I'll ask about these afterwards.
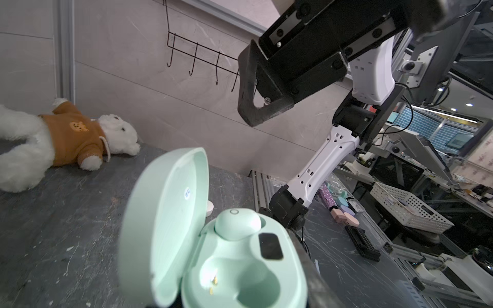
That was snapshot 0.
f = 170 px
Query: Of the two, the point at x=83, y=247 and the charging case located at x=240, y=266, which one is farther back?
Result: The point at x=83, y=247.
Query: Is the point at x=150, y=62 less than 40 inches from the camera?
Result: Yep.
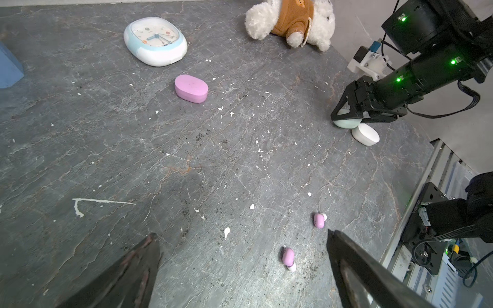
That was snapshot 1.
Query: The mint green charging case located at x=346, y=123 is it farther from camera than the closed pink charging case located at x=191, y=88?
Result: Yep.
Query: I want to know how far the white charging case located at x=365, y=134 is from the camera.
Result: 15.7 inches.
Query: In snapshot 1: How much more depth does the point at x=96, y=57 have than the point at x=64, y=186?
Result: 3.7 inches.
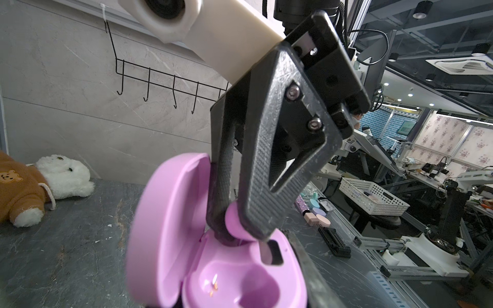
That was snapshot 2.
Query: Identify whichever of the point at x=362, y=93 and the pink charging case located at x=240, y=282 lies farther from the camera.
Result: The point at x=362, y=93.
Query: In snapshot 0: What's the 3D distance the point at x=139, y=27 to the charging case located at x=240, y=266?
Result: 28.3 inches.
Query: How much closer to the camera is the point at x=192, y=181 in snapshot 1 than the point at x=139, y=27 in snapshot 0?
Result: 11.4 inches.
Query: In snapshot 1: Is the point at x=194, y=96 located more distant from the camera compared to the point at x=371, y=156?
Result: Nope.
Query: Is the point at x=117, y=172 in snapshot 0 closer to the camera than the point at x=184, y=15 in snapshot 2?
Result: Nope.
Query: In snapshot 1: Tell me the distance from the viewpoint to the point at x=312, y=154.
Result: 14.1 inches.
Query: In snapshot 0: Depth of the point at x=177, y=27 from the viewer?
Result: 21.8 inches.
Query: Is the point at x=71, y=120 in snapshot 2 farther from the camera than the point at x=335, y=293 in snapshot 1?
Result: Yep.
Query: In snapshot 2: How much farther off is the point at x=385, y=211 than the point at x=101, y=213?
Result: 22.4 inches.
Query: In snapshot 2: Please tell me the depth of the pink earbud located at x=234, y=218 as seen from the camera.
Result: 2.6 inches.
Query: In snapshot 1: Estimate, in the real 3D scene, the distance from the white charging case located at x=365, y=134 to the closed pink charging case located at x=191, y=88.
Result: 15.4 inches.
